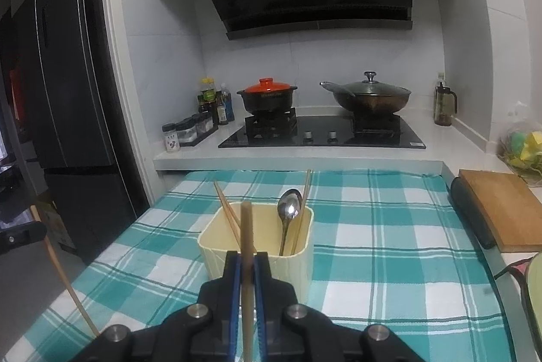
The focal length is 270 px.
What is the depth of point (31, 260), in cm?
178.6
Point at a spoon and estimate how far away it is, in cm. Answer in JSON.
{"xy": [291, 200], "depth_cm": 43.0}
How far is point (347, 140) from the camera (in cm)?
85.0
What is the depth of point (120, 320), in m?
0.389
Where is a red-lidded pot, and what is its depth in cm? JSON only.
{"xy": [267, 97], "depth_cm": 96.5}
